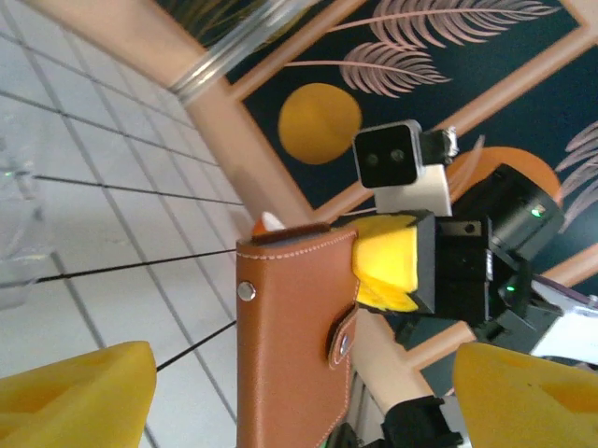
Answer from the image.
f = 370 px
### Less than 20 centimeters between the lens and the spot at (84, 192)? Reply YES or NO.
NO

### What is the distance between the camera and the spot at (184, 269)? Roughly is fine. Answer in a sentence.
From the lens, the spot at (184, 269) is about 44 centimeters away.

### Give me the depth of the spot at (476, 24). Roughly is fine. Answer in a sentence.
In this image, the depth of the spot at (476, 24) is roughly 72 centimeters.

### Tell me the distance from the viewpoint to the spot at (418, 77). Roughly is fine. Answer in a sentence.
The spot at (418, 77) is at a depth of 75 centimeters.

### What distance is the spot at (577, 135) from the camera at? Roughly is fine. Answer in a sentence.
From where the picture was taken, the spot at (577, 135) is about 67 centimeters away.

